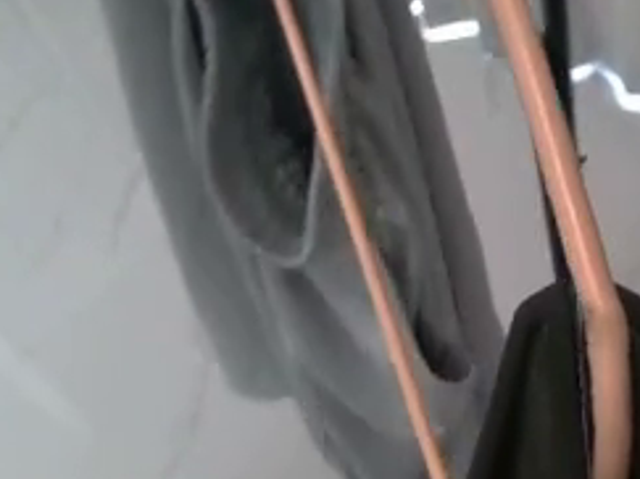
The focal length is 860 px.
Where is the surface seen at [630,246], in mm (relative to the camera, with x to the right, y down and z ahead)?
(564, 7, 1485)

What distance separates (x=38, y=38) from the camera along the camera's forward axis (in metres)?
2.442

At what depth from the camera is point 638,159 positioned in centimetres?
161.9

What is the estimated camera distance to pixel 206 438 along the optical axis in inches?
58.07

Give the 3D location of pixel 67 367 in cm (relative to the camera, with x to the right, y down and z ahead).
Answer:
(-44.6, 23.7, 166.2)

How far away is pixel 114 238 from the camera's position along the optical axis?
1.871 metres

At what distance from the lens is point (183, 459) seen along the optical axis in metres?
1.459

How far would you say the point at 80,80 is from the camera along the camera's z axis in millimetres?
2273

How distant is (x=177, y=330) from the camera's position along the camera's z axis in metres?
1.652

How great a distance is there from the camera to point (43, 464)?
1.527 metres

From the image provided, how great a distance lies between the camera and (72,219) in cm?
193.7

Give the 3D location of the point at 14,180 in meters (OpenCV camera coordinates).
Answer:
(-0.647, -0.121, 2.069)
